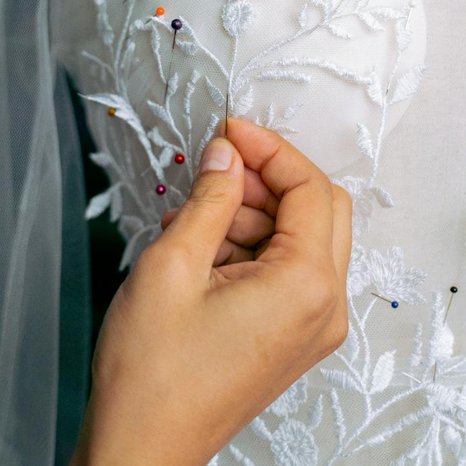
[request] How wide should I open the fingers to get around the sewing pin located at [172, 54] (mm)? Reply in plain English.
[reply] I'd say 3 millimetres.
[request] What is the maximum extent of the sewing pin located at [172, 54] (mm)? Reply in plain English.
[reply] Roughly 37 millimetres.
